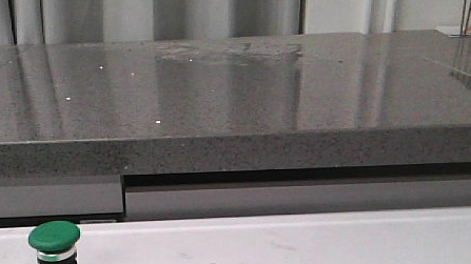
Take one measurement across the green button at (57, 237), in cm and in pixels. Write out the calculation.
Real size ~ 3.7 cm
Edge pixels: (28, 237), (79, 237)
Size in pixels = 79 - 28 = 51 px
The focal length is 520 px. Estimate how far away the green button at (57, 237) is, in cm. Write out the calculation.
Depth = focal length * real size / size in pixels = 520 * 3.7 / 51 = 37.7 cm
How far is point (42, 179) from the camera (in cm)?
53.8
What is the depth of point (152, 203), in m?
0.56
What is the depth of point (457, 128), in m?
0.51
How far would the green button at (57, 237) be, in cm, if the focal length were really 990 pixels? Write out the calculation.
Depth = focal length * real size / size in pixels = 990 * 3.7 / 51 = 71.8 cm
